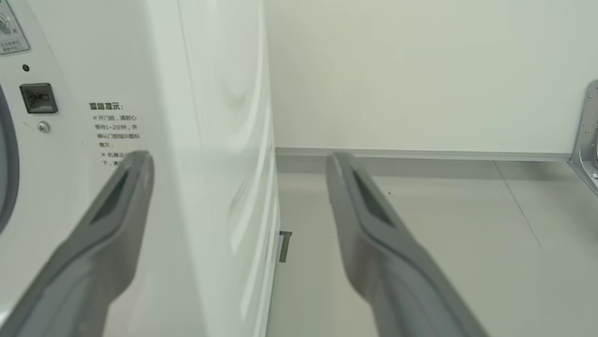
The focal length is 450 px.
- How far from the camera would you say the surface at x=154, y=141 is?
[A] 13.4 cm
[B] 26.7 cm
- B
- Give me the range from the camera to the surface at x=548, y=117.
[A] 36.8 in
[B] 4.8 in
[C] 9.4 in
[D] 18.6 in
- A
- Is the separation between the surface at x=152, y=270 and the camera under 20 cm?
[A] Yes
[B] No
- B
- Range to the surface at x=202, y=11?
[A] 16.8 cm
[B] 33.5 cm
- B
